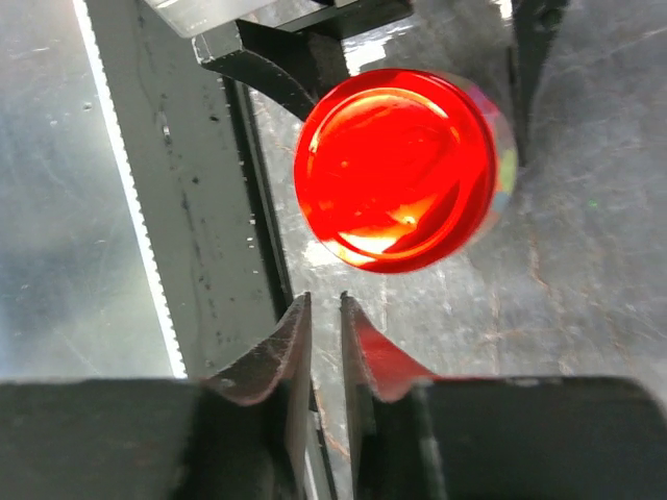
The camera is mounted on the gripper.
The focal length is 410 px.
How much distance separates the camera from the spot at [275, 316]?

32.3 cm

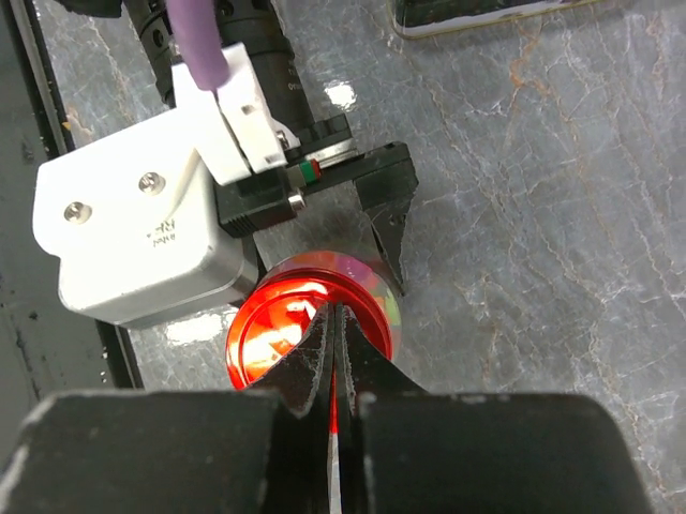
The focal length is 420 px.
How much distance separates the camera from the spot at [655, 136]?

25.8 cm

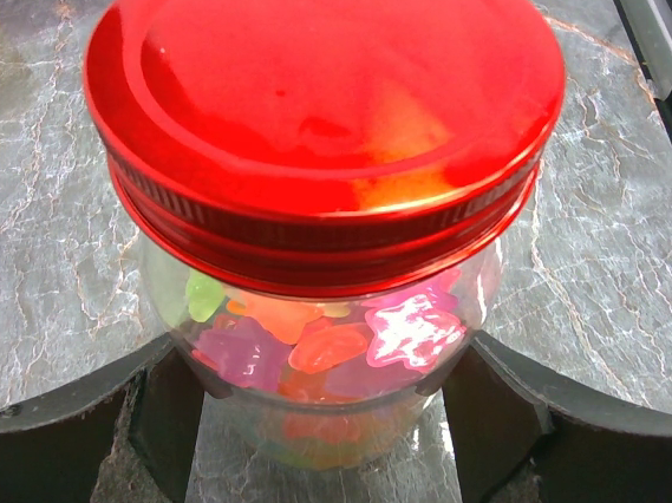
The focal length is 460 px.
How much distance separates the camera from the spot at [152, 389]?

9.5 cm

